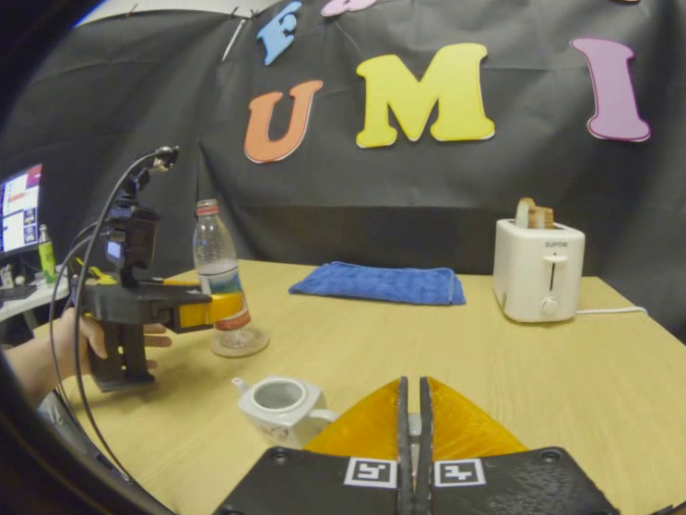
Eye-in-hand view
does the surface at x=492, y=428 sit closer to the lens than the surface at x=181, y=161 does
(yes/no)
Answer:
Yes
How far are the surface at x=373, y=205 and the surface at x=559, y=332 from each other in cm?
Answer:
About 54.3cm
Tell me how far into the scene the surface at x=373, y=205 sits, measured from the camera. [cm]
Answer:
About 73.4cm
Please tell me whether the surface at x=490, y=68 or the surface at x=559, y=250 is farther from the camera.
Answer:
The surface at x=490, y=68
I'd like the distance from the camera to the surface at x=559, y=332. [cm]
Answer:
About 33.5cm
How far is the surface at x=612, y=339 from where the picture was taken in cm?
Answer:
About 27.1cm
